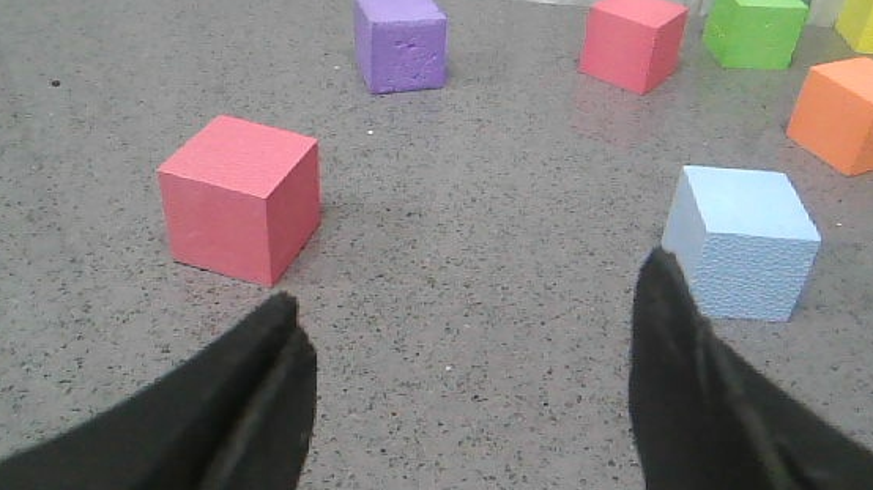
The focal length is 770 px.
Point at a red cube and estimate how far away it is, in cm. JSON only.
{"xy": [240, 196], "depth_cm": 38.4}
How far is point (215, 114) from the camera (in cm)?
55.5
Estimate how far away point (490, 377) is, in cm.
37.8
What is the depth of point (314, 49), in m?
0.652
